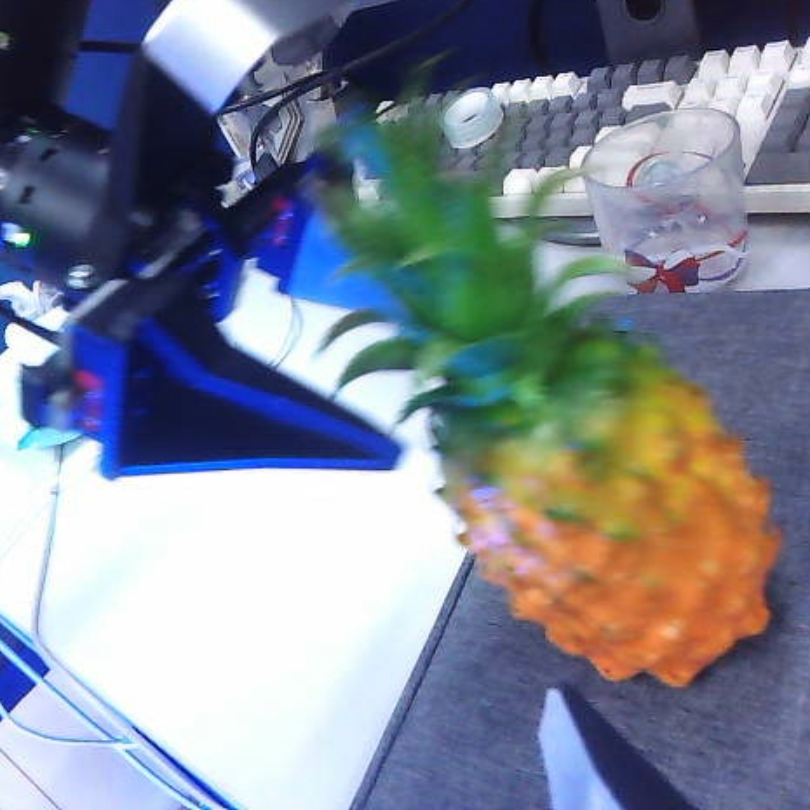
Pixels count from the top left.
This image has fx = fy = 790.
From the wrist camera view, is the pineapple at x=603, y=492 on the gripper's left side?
no
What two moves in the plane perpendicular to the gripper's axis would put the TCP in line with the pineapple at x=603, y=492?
right: 0.088 m, then down: 0.062 m
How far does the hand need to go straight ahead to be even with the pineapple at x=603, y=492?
0.118 m
